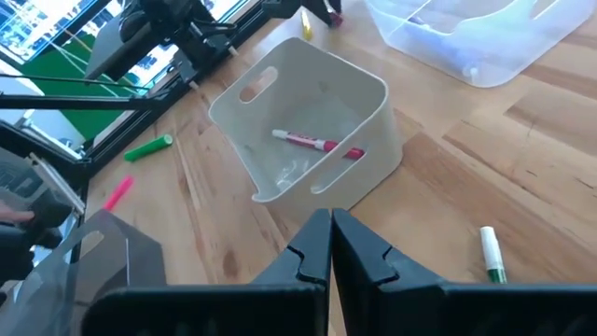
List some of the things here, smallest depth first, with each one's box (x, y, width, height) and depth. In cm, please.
1. white green marker: [480, 227, 27, 57]; 19.6 cm
2. clear plastic bin: [366, 0, 229, 88]; 23.7 cm
3. red marker: [271, 130, 94, 31]; 32.9 cm
4. clear plastic bin: [0, 210, 166, 126]; 37.4 cm
5. beige plastic bin: [210, 38, 193, 183]; 39.4 cm
6. green marker: [124, 134, 50, 28]; 53.5 cm
7. red marker: [104, 175, 29, 37]; 53.5 cm

